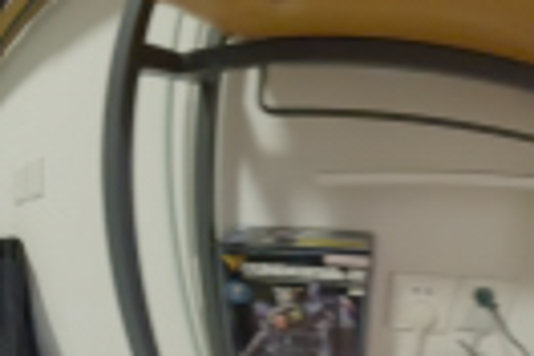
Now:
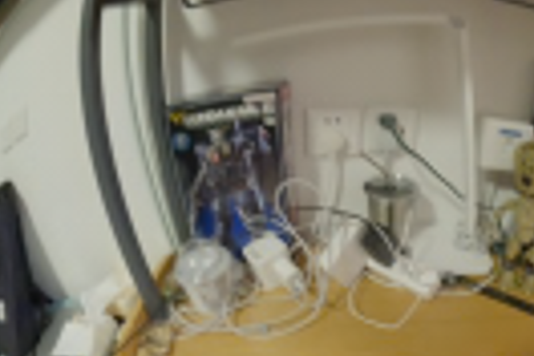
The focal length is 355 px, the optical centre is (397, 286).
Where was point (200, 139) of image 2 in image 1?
[262, 296]
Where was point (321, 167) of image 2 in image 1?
[400, 342]
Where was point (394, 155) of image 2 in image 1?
[484, 334]
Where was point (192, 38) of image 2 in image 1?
[256, 150]
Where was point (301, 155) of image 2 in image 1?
[378, 325]
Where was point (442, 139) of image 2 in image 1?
out of view
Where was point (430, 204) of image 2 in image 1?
out of view
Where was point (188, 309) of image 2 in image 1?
out of view
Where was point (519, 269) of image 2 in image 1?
out of view
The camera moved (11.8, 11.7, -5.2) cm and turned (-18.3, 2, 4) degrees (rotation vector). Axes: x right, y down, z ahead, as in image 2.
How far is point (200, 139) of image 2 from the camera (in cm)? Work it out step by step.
Match in image 1: (262, 296)
Lens distortion: too large to triangulate
Estimated depth ≈ 44.5 cm
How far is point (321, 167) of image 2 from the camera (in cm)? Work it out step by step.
Match in image 1: (400, 342)
Lens distortion: too large to triangulate
Estimated depth ≈ 58.8 cm
